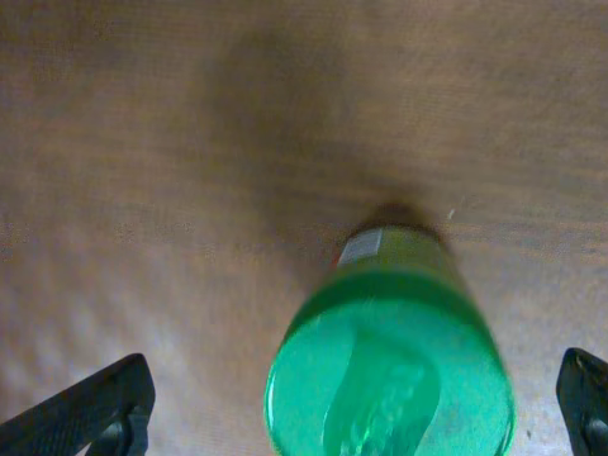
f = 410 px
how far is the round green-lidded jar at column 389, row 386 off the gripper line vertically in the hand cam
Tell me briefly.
Roughly 0.9 cm down.
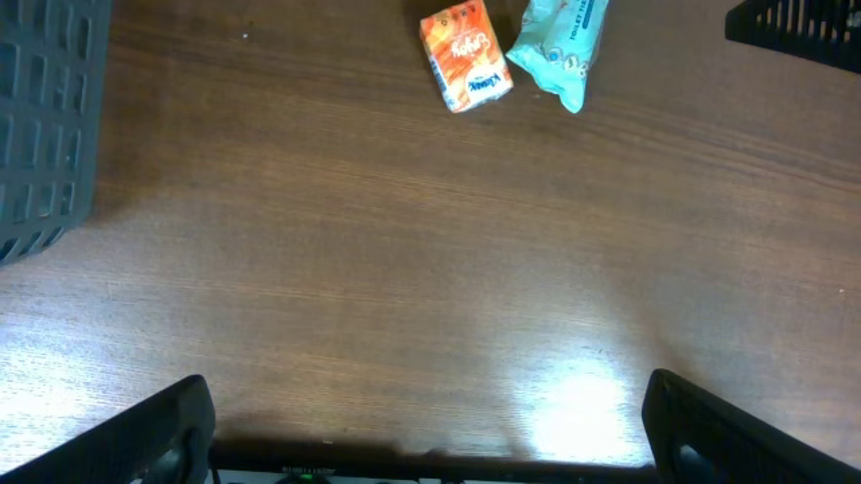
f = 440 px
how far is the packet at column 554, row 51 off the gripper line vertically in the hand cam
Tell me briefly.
Roughly 5.7 cm up.
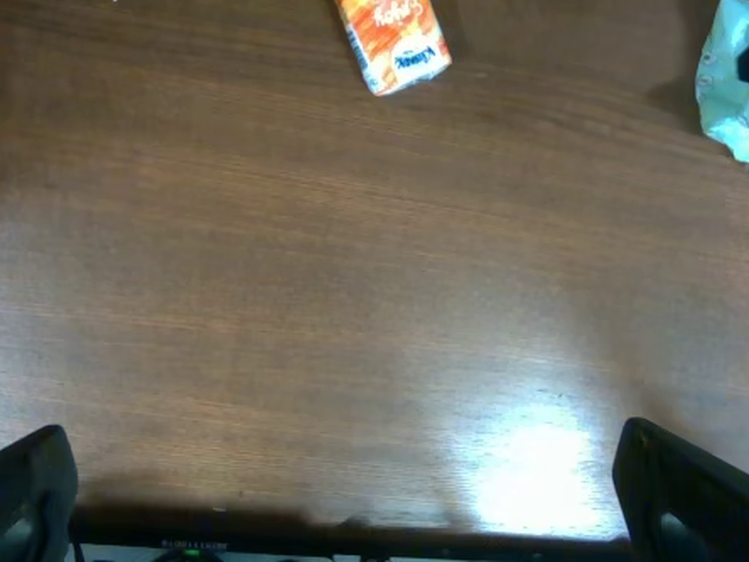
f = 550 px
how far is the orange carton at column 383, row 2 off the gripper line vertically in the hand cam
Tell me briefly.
Roughly 6.6 cm up.
